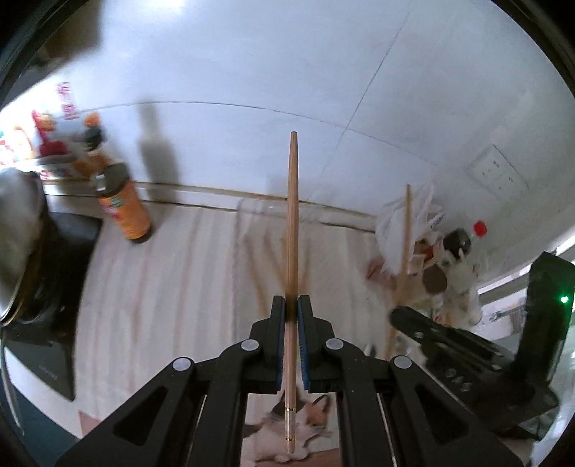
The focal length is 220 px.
Looking at this photo, what's the depth of the point at (307, 136)?
27.3 cm
Is the distance from the camera to the point at (144, 350) smaller than the distance from the camera to the point at (271, 69)? Answer yes or no.
No
Tell me the distance between the camera and the point at (165, 197).
37.1 cm
I want to know how far the point at (364, 393) is from the camera.
5.1 cm
Compute the depth of the point at (454, 307) in camera coordinates.
43.9 cm
What depth does the camera see the point at (165, 297) at?
31.1 cm
What is the distance between the point at (271, 69) and the point at (165, 297), measured point to point?
35.5 cm
